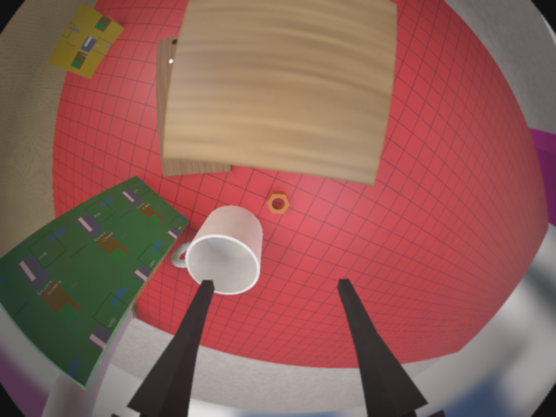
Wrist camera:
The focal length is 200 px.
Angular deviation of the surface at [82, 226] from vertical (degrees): 0
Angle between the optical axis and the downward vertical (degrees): 22
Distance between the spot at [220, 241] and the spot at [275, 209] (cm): 9.7
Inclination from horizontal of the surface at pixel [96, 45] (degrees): 60
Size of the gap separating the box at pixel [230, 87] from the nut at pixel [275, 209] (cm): 6.5
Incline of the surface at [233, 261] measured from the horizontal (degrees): 89
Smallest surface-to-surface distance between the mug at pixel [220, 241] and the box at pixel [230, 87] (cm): 9.4
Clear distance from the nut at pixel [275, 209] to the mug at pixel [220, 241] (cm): 2.5
